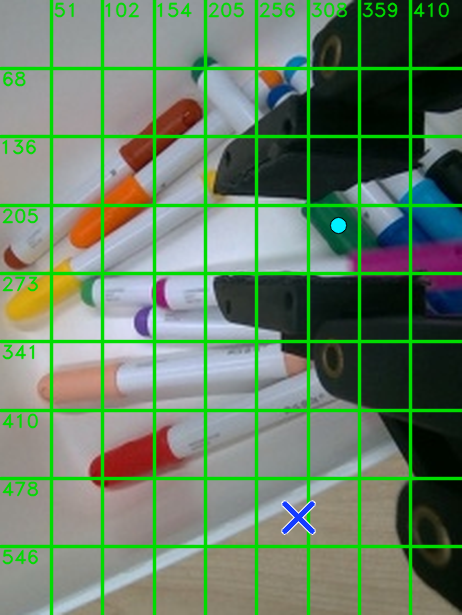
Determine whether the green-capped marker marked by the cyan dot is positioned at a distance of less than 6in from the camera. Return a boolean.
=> False
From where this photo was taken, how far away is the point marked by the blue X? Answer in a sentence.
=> The point marked by the blue X is at a depth of 8.5in.
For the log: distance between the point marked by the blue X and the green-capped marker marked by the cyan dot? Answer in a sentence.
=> distance from the point marked by the blue X to the green-capped marker marked by the cyan dot is roughly 5.1in
